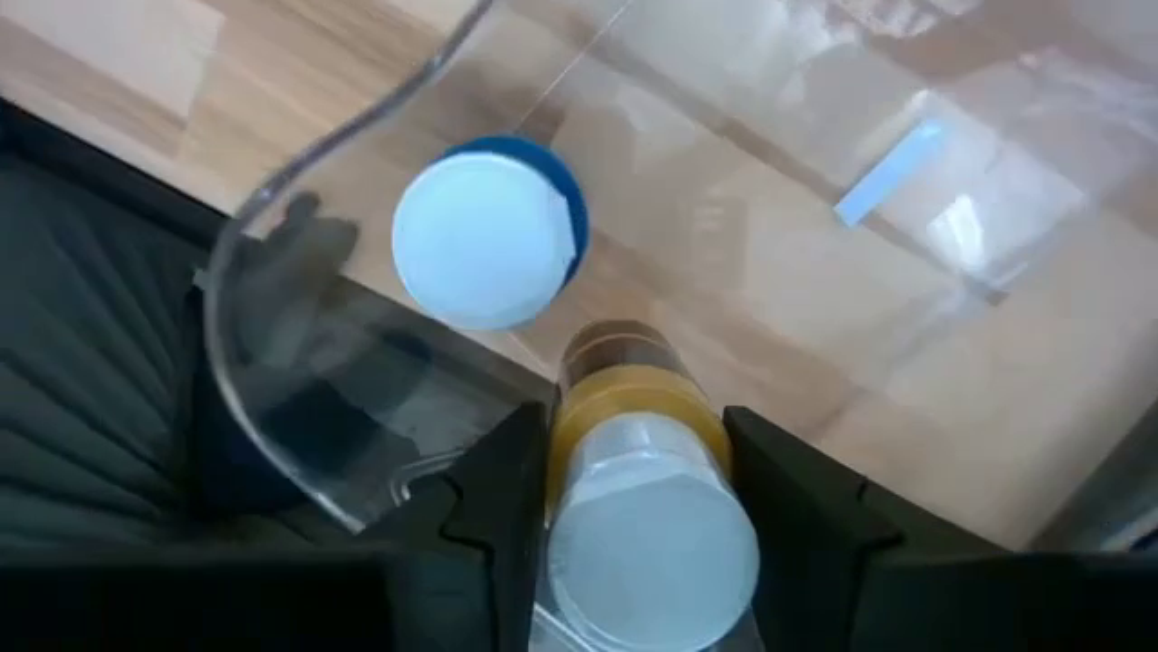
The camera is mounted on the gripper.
The width across the white cap at 484,238 works out to 26 millimetres.
The white cap at 484,238 lies at roughly 85 millimetres from the camera.
